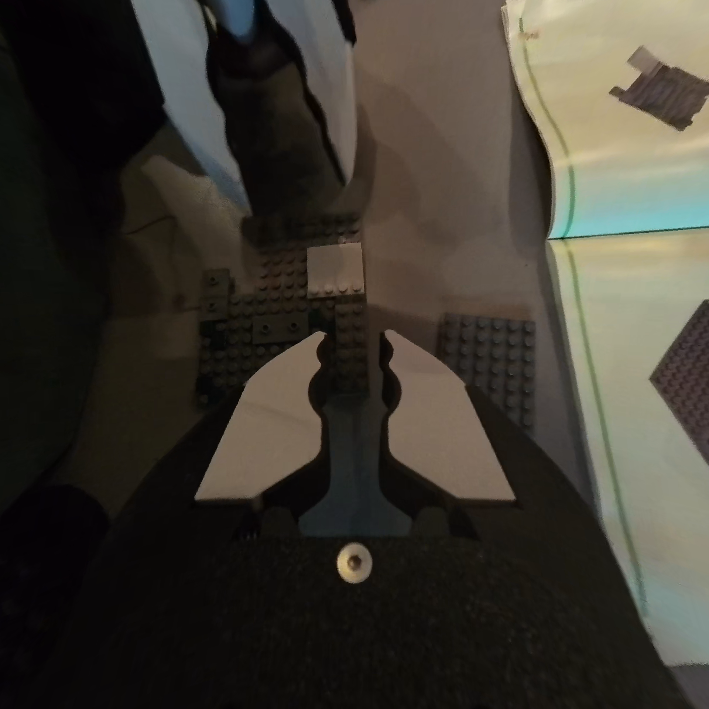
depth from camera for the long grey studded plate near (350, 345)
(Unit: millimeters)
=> 162
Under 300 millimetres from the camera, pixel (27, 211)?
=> Yes
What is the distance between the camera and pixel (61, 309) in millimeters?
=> 167
